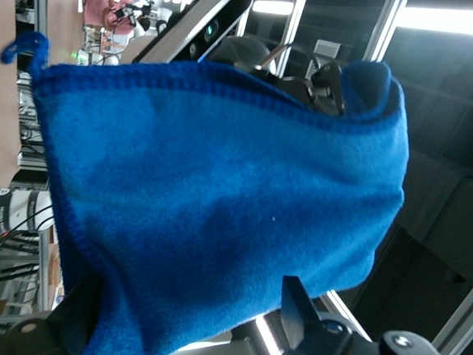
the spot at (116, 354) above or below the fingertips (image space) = below
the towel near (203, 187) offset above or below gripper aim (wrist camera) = 0.06 metres up
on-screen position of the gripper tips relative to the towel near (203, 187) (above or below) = below
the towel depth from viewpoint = 0.15 metres
